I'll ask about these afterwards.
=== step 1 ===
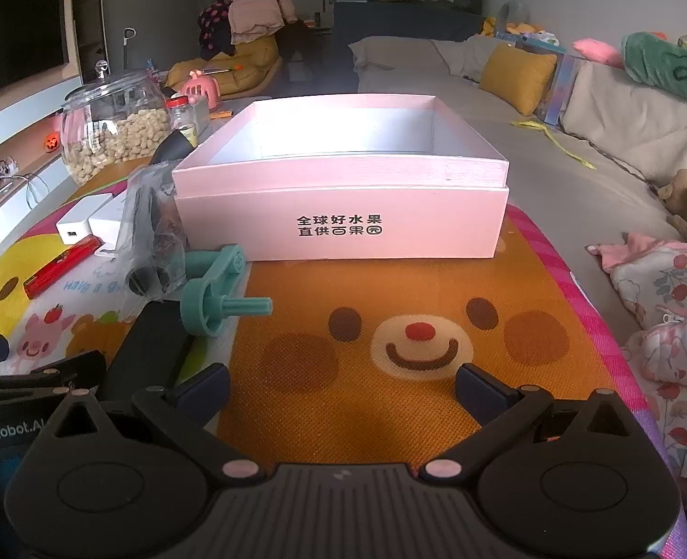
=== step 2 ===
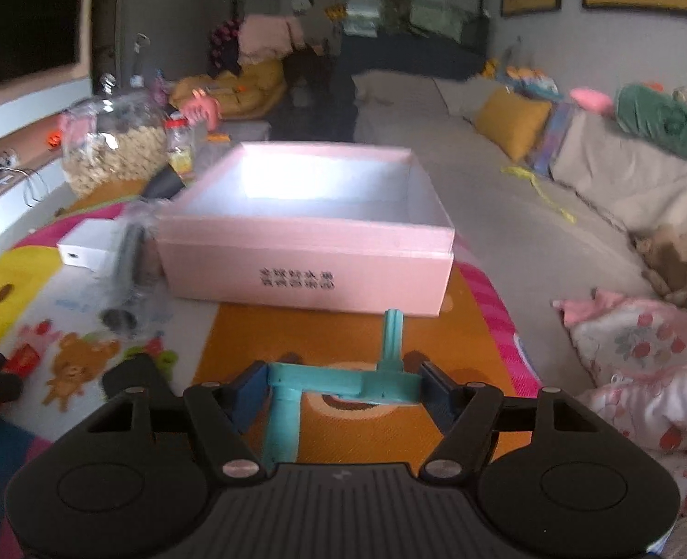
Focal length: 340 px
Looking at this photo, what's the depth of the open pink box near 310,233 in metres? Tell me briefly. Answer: It's roughly 0.207m from the lens.
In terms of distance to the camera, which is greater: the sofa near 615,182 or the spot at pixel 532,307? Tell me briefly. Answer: I'd go with the sofa near 615,182.
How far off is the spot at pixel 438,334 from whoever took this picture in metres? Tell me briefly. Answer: Close to 0.226m.
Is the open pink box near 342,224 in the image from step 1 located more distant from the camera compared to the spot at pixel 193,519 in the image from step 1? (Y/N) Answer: Y
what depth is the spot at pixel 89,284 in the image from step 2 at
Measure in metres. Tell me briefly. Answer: About 0.244m.
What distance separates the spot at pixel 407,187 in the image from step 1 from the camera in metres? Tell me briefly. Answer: I'd say 0.183m.
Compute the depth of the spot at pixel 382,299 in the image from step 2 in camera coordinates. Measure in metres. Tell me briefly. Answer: Approximately 0.231m.
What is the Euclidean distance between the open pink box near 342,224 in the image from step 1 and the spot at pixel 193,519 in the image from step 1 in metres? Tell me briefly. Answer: 0.175m or so.
